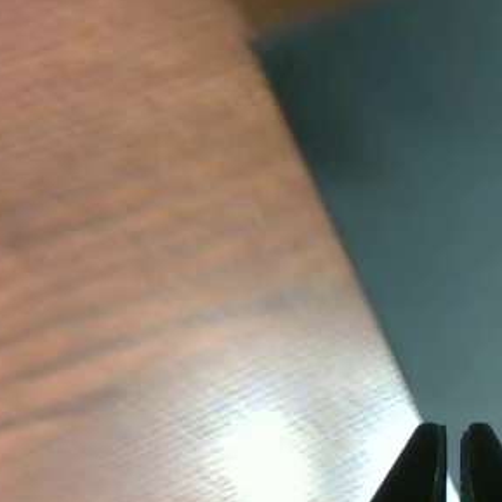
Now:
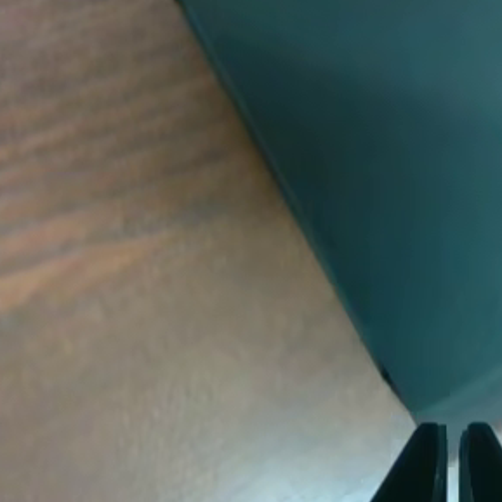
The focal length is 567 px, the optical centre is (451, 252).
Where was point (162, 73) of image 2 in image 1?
[242, 158]
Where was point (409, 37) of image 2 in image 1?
out of view
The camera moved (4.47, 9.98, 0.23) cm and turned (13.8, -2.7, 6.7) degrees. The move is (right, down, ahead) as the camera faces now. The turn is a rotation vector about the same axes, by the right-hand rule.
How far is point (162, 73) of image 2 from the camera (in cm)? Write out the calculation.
Match in image 1: (242, 158)
Lens distortion: small
Without the rotation = (242, 158) rotated by (-13.8, 2.7, -6.7) degrees = (272, 319)
Disparity in y = 319 - 73 = 246 px
Pixels from centre = 319 - 252 = 67 px
Depth = (focal length × move down - pixels from centre × move ahead) / disparity = (567 × 9.98 - 67 × 0.23) / 246 = (5658.66 - 15.41) / 246 = 5643.25 / 246 = 22.9 cm
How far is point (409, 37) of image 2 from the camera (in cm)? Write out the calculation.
Match in image 1: out of view, so can't triangulate
Depth ≈ 16.1 cm
